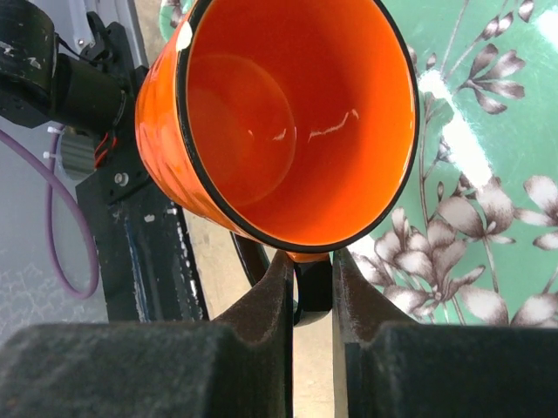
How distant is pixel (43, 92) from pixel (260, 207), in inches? 9.6 in.
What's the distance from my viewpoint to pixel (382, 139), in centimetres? 14.1 cm.
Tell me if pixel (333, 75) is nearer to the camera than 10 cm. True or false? False.
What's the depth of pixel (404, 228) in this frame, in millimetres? 239 mm.
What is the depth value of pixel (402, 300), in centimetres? 23.4 cm.
